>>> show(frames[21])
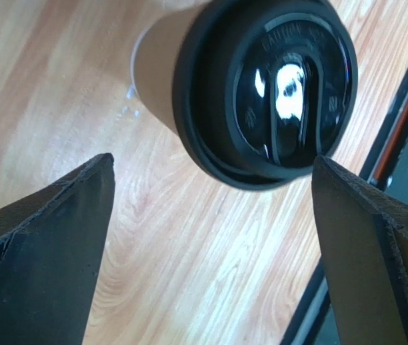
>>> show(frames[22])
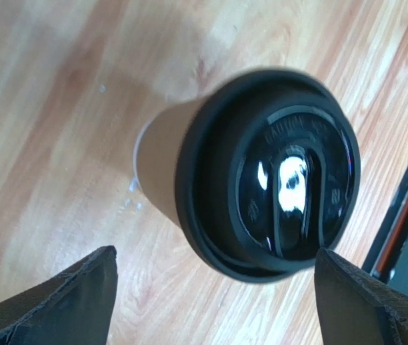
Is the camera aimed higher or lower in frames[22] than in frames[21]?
Higher.
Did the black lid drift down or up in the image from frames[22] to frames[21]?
Up.
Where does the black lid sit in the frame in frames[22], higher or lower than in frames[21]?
Lower.
